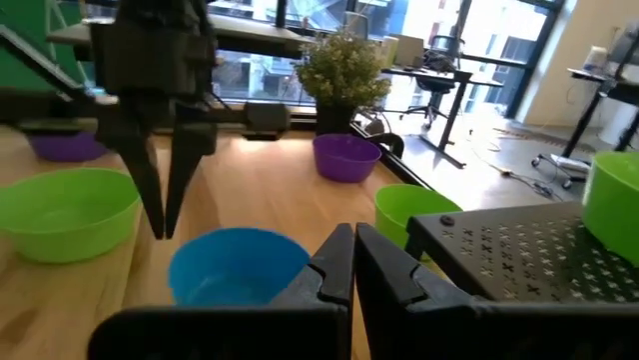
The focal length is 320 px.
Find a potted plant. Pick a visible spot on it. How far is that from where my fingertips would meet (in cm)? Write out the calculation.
Where the fingertips would meet: pixel (357, 236), depth ≈ 10.9 cm
Potted plant: pixel (337, 69), depth ≈ 58.4 cm
Forward = object depth - fingertip depth = 58.4 - 10.9 = 47.5 cm
Right of the fingertips ≈ 1.2 cm
Down from the fingertips ≈ -21.9 cm
Total distance = √(forward² + right² + down²) = √(47.5² + 1.2² + (-21.9)²) = 52.3 cm
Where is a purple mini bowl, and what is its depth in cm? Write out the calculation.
Location: (344, 168)
Edges: (315, 158), (378, 158)
Apparent span = 378 - 315 = 63 px
Physical span ≈ 11.0 cm
Distance from the camera = focal length × physical span / apparent span = 320 × 11.0 / 63 = 55.9 cm
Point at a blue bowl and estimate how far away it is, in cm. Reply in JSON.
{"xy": [234, 268], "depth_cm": 30.7}
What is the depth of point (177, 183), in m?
0.236
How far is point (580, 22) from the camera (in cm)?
413.8
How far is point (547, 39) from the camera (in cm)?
434.6
